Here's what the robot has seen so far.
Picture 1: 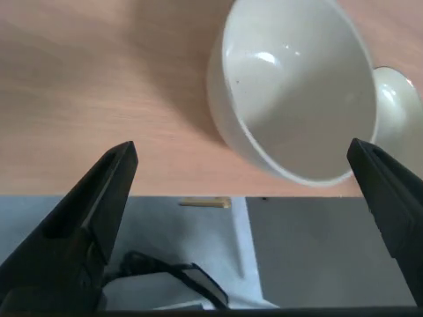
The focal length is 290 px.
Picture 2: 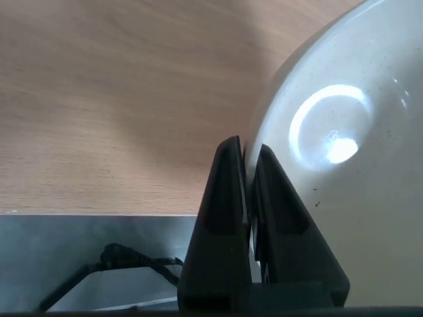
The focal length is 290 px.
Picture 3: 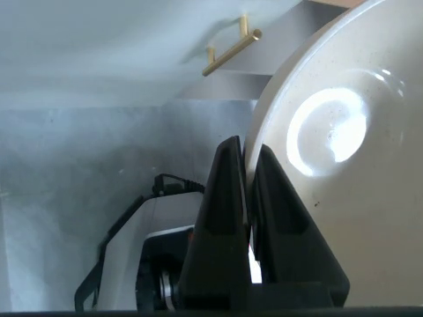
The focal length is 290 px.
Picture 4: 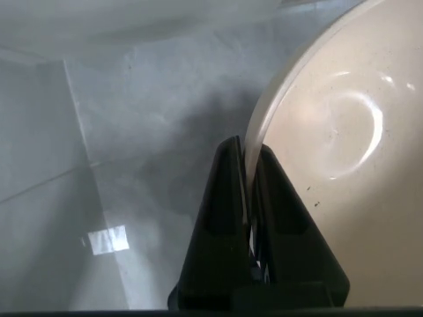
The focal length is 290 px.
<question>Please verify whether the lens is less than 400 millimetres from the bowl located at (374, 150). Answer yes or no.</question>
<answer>yes</answer>
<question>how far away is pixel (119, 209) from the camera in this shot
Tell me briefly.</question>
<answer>Estimated at 698 millimetres.</answer>
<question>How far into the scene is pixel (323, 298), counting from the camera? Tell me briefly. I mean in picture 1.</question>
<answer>About 740 millimetres.</answer>
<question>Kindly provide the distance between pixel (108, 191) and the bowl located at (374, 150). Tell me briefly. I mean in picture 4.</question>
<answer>It comes to 630 millimetres.</answer>
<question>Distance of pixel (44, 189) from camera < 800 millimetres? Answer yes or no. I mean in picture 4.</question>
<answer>yes</answer>
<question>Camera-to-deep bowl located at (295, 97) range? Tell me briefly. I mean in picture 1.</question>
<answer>It's 251 millimetres away.</answer>
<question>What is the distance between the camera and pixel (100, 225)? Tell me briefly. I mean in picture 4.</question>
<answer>Roughly 683 millimetres.</answer>
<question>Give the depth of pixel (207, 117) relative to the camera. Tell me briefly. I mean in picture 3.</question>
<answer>That's 1008 millimetres.</answer>
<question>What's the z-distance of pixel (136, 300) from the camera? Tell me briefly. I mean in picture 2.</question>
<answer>Pixel (136, 300) sits about 678 millimetres away.</answer>
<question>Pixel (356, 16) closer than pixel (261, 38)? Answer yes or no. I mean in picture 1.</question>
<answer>no</answer>
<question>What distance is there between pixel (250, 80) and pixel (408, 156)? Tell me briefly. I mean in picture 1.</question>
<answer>Approximately 248 millimetres.</answer>
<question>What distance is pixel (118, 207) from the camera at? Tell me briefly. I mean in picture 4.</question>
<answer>It's roughly 697 millimetres from the lens.</answer>
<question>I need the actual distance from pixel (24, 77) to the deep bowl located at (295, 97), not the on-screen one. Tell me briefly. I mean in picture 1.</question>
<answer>Just about 199 millimetres.</answer>
